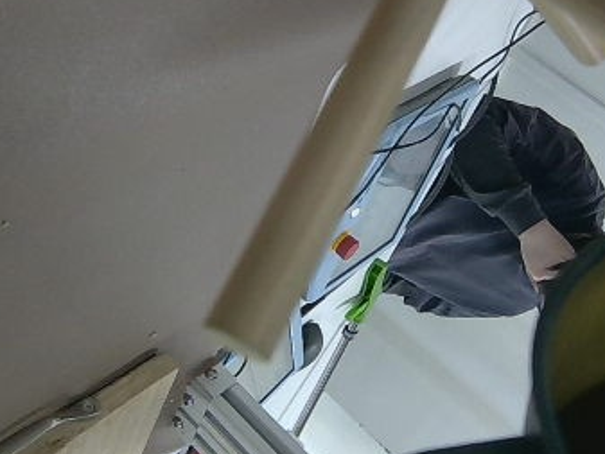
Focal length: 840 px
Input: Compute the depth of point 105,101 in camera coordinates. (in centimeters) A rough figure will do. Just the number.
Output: 32
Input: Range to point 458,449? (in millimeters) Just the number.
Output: 121
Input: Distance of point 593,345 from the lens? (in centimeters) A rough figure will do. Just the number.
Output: 14
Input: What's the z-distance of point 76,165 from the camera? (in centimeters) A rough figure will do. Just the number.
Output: 33
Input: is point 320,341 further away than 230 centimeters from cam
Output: Nope
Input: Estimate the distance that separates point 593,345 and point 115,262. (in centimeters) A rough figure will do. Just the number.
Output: 31
